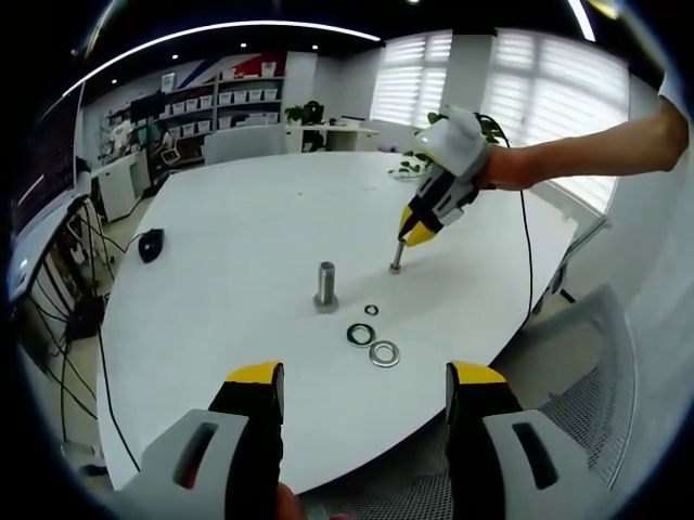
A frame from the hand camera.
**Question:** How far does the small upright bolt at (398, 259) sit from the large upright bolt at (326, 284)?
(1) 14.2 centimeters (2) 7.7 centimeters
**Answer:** 1

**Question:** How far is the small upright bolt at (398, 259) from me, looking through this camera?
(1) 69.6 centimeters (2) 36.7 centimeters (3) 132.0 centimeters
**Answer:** 2

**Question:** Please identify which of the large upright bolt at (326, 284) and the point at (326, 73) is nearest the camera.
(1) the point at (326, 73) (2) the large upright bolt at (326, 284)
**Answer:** 2

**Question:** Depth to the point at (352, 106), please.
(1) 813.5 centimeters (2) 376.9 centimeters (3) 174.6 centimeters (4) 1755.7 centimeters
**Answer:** 2

